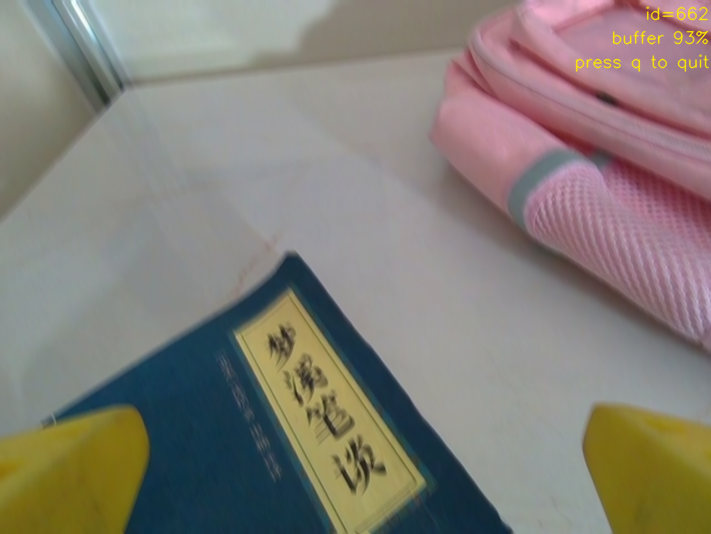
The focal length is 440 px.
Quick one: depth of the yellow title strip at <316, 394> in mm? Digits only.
157
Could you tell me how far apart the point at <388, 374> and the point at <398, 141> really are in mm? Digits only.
185
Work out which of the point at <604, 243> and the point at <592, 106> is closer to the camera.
point at <604, 243>
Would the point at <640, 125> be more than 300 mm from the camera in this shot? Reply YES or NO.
NO
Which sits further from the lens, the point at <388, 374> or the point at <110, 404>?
point at <110, 404>
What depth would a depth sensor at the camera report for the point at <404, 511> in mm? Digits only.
124
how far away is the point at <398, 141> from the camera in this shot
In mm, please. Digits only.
292
